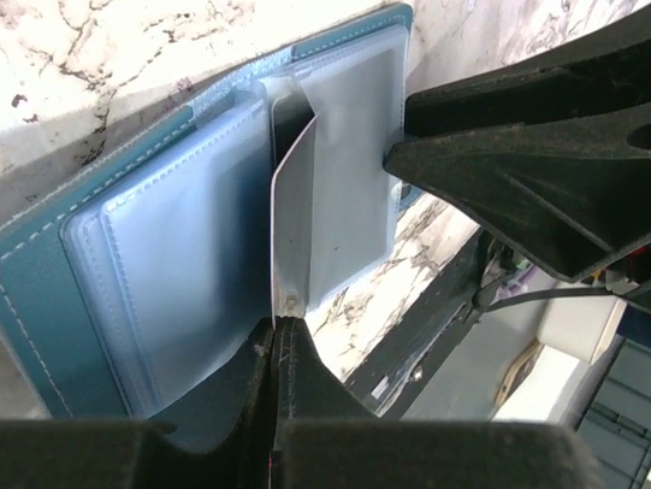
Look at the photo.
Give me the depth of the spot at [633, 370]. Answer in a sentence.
Seen from the camera, the spot at [633, 370] lies at a depth of 243 centimeters.

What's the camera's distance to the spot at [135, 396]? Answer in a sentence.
In camera coordinates, the spot at [135, 396] has a depth of 13 centimeters.

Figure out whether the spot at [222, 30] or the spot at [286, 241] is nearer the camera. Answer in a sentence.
Between the spot at [286, 241] and the spot at [222, 30], the one more in the foreground is the spot at [222, 30].

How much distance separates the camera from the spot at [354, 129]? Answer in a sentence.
The camera sees the spot at [354, 129] at a depth of 17 centimeters.

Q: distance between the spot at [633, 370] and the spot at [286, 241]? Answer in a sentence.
Measured point to point, the spot at [633, 370] and the spot at [286, 241] are 276 centimeters apart.

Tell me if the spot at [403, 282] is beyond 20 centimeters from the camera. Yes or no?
yes

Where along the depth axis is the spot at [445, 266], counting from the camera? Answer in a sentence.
The spot at [445, 266] lies at roughly 34 centimeters from the camera.

